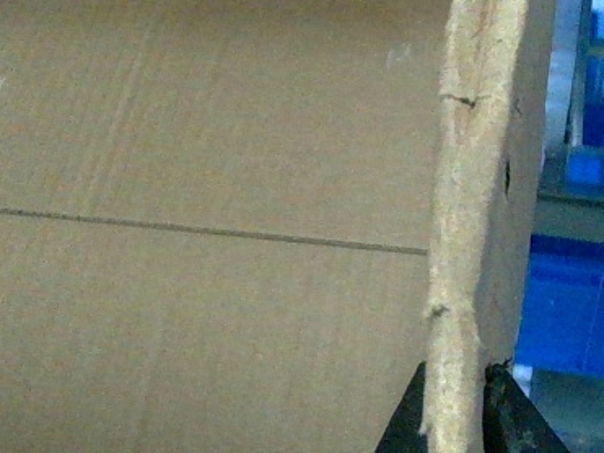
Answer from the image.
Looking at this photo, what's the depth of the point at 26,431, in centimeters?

~28.6 cm.

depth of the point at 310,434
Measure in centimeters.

~24.7 cm.

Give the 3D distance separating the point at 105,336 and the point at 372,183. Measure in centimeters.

~13.0 cm.

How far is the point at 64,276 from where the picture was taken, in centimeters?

~30.7 cm.

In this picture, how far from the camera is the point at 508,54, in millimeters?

~78 mm.

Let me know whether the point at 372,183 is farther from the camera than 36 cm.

No.

